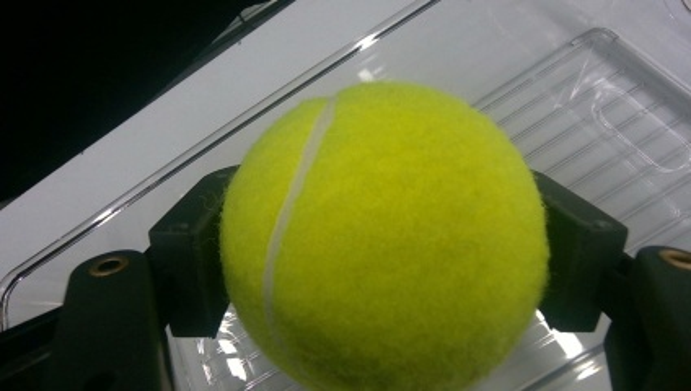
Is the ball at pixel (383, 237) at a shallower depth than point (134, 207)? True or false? True.
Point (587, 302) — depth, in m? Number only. 0.075
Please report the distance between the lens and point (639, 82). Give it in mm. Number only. 154
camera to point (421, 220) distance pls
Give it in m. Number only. 0.058
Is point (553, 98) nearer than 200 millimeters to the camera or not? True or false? True.
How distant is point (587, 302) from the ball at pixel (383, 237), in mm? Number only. 51
